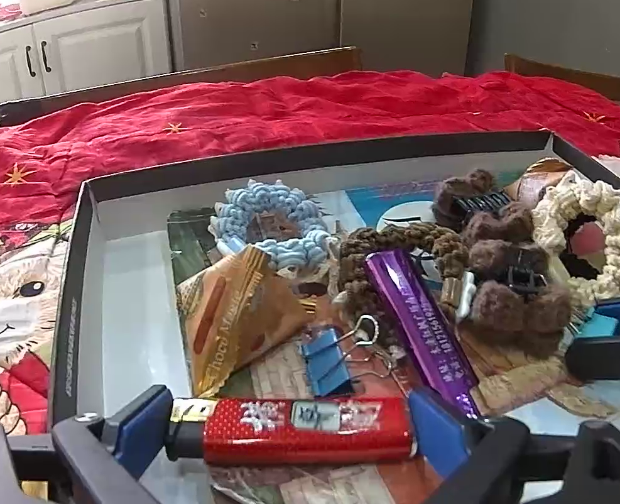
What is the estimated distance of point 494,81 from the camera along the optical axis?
516 millimetres

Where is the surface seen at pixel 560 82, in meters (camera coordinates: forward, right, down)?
(0.552, 0.347, -0.240)

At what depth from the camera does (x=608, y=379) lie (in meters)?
0.160

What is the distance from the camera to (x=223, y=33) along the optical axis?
116.0 cm

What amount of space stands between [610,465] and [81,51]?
1680mm

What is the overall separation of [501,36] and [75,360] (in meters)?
1.553

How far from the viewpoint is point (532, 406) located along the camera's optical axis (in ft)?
0.543

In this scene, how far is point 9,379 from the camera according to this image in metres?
0.173

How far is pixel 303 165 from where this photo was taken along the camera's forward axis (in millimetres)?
269

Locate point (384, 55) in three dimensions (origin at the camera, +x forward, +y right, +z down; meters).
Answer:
(1.323, 0.227, -0.598)

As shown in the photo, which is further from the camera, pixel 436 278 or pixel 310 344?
pixel 436 278

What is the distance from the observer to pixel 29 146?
1.167 ft

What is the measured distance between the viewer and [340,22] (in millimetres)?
1236

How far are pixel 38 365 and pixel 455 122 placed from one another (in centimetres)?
38.3

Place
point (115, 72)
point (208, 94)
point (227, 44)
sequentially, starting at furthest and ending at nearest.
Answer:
point (115, 72)
point (227, 44)
point (208, 94)

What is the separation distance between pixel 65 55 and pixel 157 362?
1553 millimetres

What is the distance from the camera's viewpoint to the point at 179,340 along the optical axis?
0.190 m

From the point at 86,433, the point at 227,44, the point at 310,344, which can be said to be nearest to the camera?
the point at 86,433

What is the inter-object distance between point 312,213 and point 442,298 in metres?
0.079

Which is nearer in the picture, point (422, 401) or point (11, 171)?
point (422, 401)

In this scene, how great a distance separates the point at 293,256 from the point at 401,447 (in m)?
0.093

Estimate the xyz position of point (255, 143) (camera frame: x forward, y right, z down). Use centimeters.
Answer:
(34.8, -4.1, -8.3)
